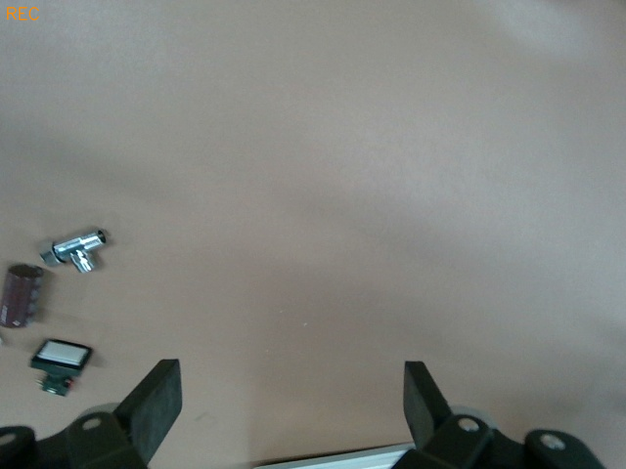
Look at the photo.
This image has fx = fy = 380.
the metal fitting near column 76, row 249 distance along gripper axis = 21.9 cm.
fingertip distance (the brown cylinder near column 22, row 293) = 35.8 cm.
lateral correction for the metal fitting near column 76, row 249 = Left 23.2 cm.
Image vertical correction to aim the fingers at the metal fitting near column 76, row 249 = Up.
